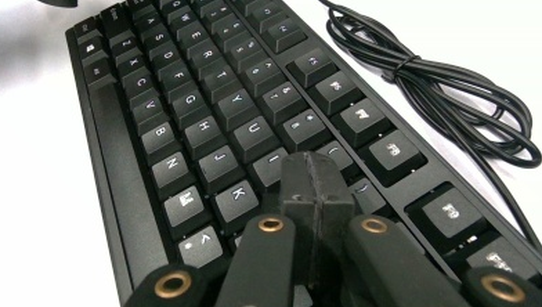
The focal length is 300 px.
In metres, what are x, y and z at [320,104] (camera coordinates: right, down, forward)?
(0.021, -0.021, 0.131)

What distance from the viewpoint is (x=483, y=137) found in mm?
118

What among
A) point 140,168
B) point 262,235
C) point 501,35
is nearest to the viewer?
point 262,235

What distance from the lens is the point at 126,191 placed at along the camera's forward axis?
0.129 metres

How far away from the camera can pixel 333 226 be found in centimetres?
7.4

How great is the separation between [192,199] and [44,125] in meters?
0.128

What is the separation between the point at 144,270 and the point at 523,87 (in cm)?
18.3

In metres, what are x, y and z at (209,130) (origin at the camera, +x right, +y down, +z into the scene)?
(-0.027, -0.010, 0.133)

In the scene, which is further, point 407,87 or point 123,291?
point 407,87

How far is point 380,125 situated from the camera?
117mm

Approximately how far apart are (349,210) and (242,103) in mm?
80

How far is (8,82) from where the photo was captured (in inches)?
8.22

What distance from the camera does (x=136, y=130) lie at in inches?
5.84

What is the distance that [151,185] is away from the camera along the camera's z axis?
0.130 meters

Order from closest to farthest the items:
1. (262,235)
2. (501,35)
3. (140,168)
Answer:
(262,235) → (140,168) → (501,35)

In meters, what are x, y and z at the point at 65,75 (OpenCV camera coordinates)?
(-0.138, -0.052, 0.201)

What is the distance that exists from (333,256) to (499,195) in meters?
0.083

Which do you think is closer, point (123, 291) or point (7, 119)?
point (123, 291)

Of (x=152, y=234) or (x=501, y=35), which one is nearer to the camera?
(x=152, y=234)

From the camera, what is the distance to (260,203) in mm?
112

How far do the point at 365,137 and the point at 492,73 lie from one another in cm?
8.4

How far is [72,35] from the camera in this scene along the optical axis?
199 mm

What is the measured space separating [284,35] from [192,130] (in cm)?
6.7
